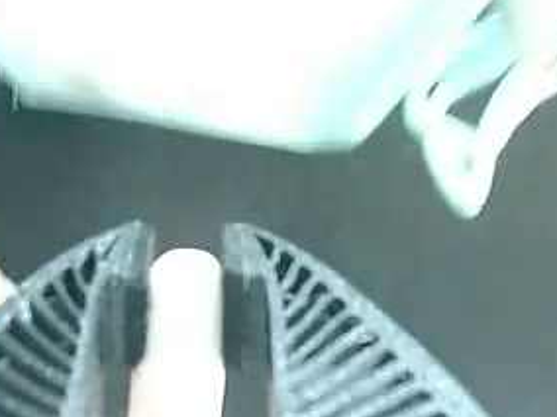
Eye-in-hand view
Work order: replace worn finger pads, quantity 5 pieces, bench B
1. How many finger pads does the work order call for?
5 pieces
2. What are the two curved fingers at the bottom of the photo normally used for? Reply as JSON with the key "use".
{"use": "gripping and holding objects"}
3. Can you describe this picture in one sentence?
Two ribbed gripper fingers hold a pale, rounded-ended object over a dark surface, with a large bright white shape at the top and a blurry pale curved object at the right.
4. What distance separates the pale stick @ (171, 388) from the camera?
137 mm
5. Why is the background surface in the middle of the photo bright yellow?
The surface is dark grey, not bright yellow.
